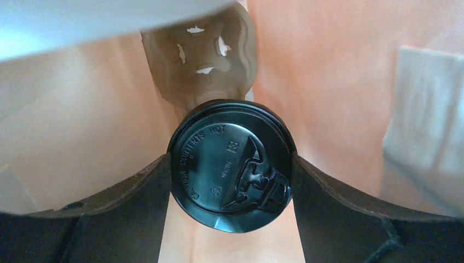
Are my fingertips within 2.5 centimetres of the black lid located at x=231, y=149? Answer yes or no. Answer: Yes
